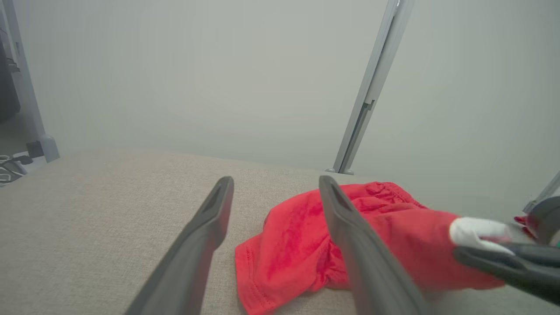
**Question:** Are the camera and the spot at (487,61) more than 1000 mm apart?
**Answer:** no

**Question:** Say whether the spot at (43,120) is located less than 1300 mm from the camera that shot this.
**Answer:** yes

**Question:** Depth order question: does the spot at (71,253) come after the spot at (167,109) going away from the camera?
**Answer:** no

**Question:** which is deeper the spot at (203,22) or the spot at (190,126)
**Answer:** spot at (190,126)

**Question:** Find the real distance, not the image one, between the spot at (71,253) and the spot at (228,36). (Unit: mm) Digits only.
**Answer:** 576

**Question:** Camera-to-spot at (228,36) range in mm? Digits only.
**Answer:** 572

